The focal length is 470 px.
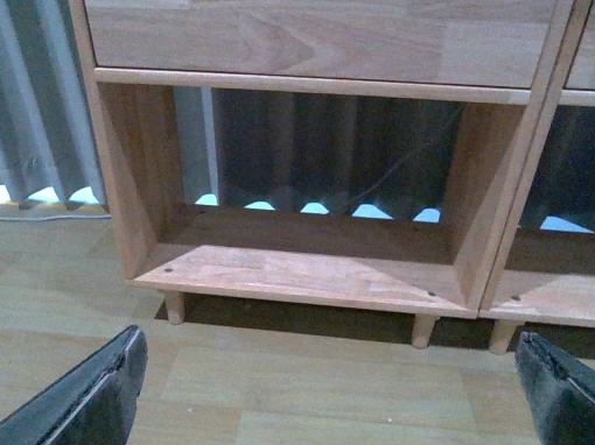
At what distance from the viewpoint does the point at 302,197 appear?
1.001 metres

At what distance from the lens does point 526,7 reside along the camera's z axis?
21.21 inches

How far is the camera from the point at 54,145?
41.04 inches

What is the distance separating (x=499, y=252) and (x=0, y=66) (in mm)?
1056

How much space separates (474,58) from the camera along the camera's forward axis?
1.870 feet

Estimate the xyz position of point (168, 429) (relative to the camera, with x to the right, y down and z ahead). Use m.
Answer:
(-0.199, 0.319, 0.695)

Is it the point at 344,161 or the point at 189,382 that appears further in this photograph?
the point at 344,161

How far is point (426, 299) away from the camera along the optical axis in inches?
29.83

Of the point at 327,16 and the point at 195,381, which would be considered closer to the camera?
the point at 327,16

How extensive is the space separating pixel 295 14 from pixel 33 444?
57.0cm

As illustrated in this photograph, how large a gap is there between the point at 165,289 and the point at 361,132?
48.3 cm

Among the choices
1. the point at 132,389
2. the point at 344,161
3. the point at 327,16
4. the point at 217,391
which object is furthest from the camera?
the point at 344,161

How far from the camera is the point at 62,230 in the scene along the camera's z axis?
3.603 feet

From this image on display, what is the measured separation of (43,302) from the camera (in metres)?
0.894

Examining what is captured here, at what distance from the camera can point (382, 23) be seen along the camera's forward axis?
1.826 ft

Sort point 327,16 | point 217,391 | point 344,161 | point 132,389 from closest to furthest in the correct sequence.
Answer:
point 132,389, point 327,16, point 217,391, point 344,161

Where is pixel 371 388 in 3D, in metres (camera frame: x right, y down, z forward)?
(0.125, 0.282, 0.776)

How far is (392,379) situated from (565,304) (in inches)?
12.06

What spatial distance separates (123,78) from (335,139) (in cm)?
45.2

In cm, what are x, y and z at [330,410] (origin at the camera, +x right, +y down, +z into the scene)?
(5.4, 30.5, 73.8)

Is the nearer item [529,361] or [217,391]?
[529,361]

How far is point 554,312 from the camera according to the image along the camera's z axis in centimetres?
73.3

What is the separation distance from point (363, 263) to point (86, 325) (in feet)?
1.725
